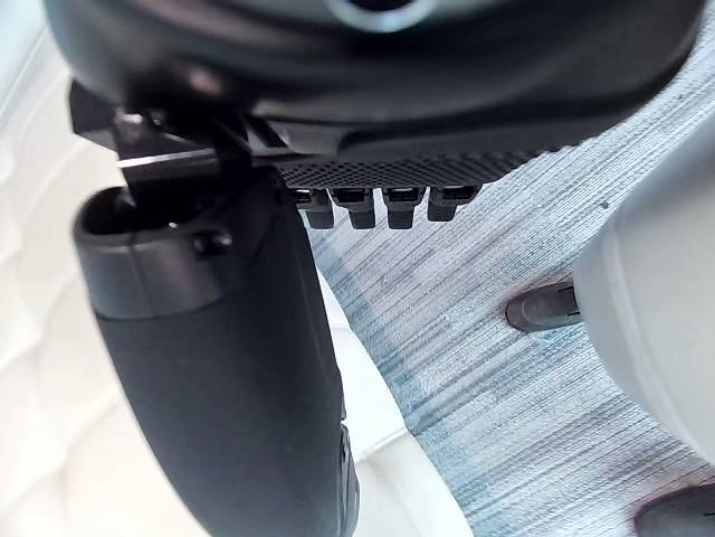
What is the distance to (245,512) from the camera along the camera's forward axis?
66 millimetres

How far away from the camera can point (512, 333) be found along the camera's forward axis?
563 mm

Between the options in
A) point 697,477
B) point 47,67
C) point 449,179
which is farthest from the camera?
point 47,67

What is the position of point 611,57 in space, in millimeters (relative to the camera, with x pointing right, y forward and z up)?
(31, 42, 27)

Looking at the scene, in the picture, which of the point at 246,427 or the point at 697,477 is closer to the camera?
the point at 246,427

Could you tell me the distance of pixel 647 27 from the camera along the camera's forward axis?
40mm

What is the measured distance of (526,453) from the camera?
1.767 feet

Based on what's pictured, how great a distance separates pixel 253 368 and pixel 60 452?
1.632 ft

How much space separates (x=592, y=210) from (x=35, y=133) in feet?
3.093

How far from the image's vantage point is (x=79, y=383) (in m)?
0.377

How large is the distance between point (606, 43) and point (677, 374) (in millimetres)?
191

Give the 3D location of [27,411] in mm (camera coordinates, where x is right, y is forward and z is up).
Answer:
(-441, 426, -180)

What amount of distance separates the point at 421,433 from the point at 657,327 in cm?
51.1

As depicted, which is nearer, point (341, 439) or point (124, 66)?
point (124, 66)

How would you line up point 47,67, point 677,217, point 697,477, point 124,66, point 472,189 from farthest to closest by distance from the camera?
point 47,67
point 697,477
point 677,217
point 472,189
point 124,66

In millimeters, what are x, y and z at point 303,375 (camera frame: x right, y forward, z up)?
(-11, 61, -19)

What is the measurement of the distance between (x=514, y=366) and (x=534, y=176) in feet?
1.066

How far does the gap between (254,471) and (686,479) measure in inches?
25.72

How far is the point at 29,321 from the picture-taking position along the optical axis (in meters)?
0.462

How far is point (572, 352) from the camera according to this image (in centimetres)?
52.6

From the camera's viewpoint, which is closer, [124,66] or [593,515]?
[124,66]

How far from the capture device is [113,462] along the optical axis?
0.331 m

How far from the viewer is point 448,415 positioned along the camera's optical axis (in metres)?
0.591
